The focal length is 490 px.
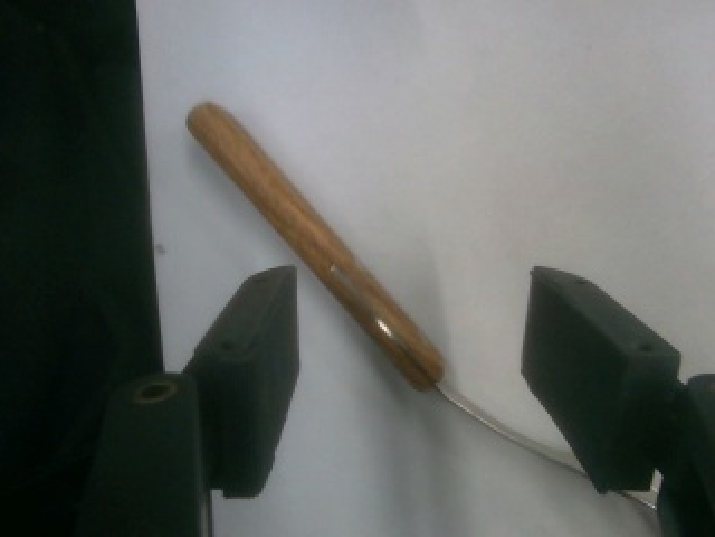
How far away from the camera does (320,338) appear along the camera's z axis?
0.140 metres

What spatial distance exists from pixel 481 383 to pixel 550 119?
8.6cm

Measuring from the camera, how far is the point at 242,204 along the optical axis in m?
0.144

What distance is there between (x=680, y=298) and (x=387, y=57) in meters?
0.118

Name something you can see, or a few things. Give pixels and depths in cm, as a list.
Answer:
- wooden-handled fork (313,240): 13.5 cm

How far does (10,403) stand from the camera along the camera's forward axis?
0.441 ft

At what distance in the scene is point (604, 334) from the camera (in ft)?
0.241

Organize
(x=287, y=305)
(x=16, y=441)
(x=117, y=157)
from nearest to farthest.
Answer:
(x=287, y=305) → (x=16, y=441) → (x=117, y=157)

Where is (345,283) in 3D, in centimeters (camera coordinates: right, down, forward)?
(-0.3, 0.4, 13.4)

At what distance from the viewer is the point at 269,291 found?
8.9cm

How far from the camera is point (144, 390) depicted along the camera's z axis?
0.217 ft

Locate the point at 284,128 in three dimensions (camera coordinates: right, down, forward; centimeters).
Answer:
(-2.2, -4.3, 14.8)

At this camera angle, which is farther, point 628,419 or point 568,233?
point 568,233

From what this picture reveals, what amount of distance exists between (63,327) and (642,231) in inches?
6.91

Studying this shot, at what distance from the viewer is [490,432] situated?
0.456 ft

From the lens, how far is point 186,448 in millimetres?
57

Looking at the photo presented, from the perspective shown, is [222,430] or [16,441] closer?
[222,430]

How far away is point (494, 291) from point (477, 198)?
2.9 centimetres
